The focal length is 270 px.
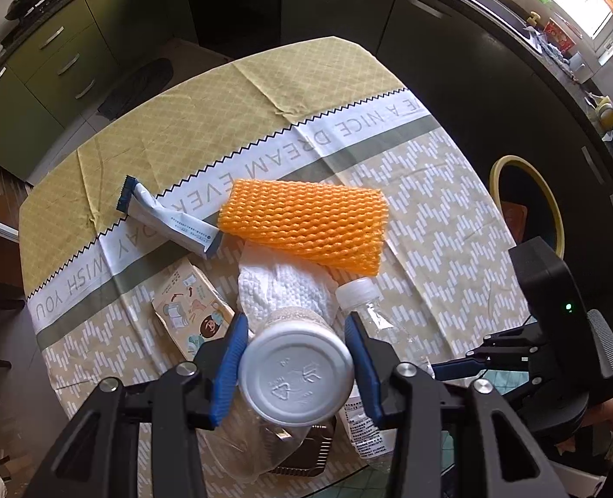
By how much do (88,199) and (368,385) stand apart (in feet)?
1.087

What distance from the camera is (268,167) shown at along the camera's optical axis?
0.843 feet

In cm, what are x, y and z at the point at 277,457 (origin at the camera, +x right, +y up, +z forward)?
(-2.1, -16.5, 16.2)

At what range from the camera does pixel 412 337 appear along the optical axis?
0.757 feet

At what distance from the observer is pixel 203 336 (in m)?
0.191

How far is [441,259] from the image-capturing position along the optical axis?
251mm

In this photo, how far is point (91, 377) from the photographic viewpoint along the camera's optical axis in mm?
188

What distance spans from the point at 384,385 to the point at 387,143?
0.885 feet

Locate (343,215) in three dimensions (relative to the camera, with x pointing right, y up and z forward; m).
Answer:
(0.031, 0.028, 0.220)

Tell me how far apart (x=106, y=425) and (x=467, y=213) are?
34.2 centimetres

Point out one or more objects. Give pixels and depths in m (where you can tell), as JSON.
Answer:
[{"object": "tissue", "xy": [281, 286], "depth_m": 0.198}, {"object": "table", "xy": [437, 238], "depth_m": 0.256}, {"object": "foam net", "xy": [305, 225]}]

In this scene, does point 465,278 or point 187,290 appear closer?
point 187,290

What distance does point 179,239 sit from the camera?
21.0 centimetres

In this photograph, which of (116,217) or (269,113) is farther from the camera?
(269,113)

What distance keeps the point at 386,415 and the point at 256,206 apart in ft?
0.611

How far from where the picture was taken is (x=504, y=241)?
0.872 ft

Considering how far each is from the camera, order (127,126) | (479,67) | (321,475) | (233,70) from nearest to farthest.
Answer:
(321,475) → (127,126) → (233,70) → (479,67)

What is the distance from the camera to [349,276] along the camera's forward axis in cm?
23.5
